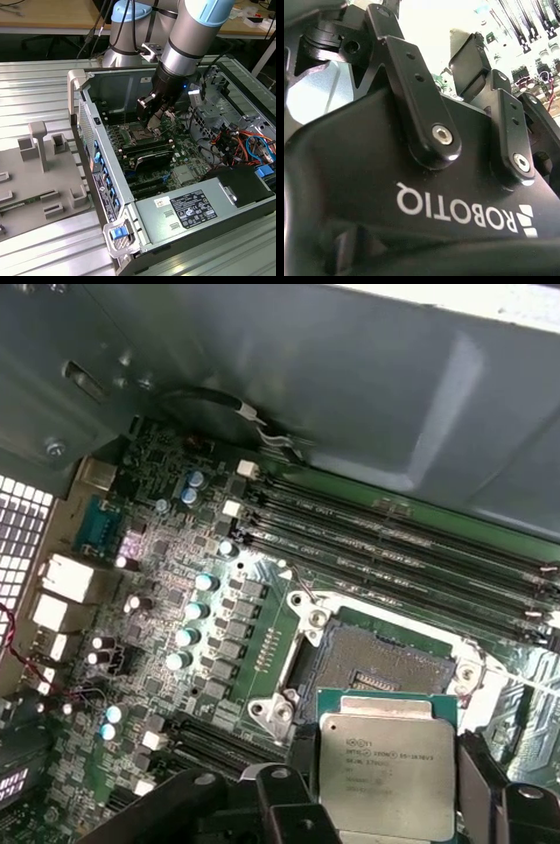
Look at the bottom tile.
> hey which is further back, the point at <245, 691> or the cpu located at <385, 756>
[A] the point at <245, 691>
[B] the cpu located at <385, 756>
A
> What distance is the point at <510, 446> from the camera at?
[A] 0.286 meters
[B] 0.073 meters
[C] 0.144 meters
C
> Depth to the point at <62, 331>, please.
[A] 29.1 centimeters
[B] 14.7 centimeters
B
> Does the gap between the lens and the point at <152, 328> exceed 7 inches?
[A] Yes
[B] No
B
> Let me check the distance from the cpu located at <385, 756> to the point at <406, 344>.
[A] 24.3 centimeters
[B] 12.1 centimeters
B
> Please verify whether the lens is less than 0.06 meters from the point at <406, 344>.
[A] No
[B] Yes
A
